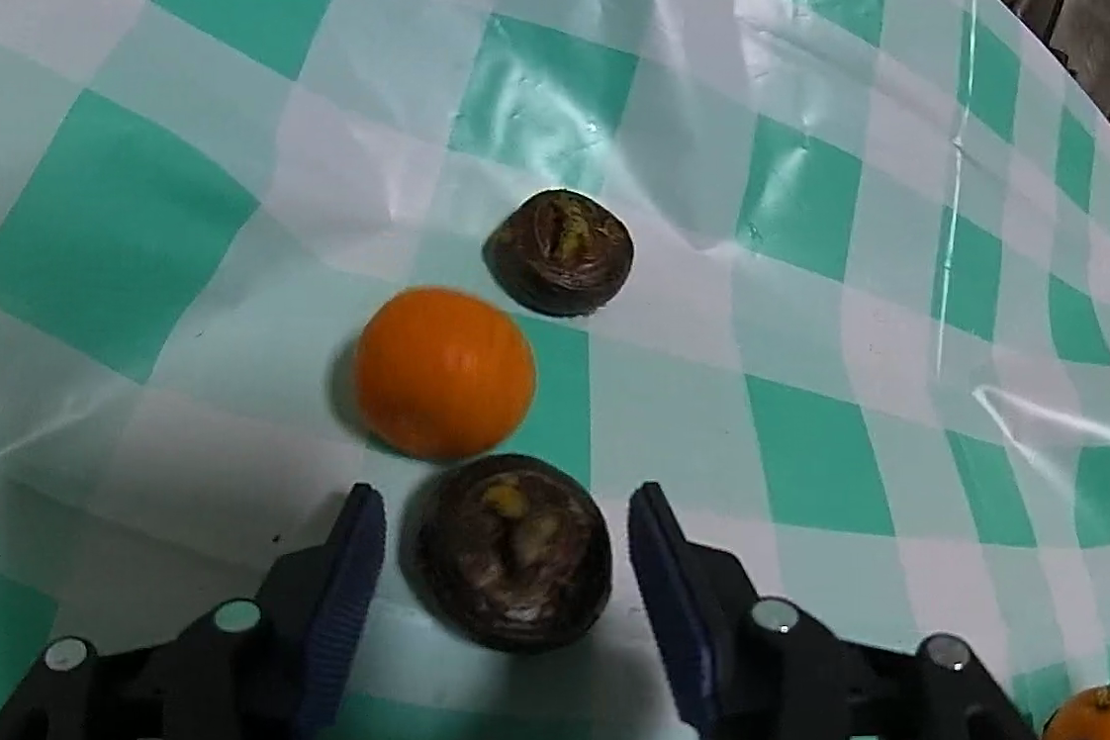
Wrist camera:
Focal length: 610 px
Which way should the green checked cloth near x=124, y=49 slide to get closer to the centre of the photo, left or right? right
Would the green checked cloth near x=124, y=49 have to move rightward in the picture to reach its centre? yes
